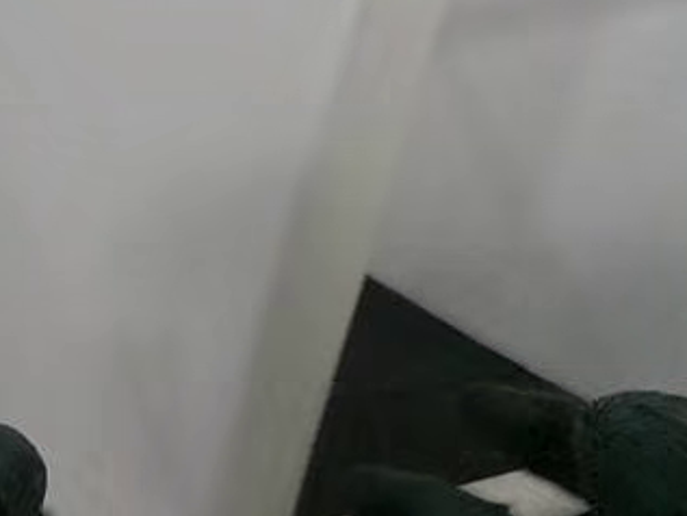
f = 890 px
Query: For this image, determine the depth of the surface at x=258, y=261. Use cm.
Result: Maybe 21.2 centimetres.
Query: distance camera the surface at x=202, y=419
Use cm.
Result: Its depth is about 22.7 centimetres.
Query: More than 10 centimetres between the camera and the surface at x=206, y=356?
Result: yes
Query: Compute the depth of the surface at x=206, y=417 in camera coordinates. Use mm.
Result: Somewhere near 226 millimetres.
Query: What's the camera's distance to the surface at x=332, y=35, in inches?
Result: Its depth is about 7.8 inches.
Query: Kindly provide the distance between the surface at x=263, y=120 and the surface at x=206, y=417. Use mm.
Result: roughly 77 millimetres
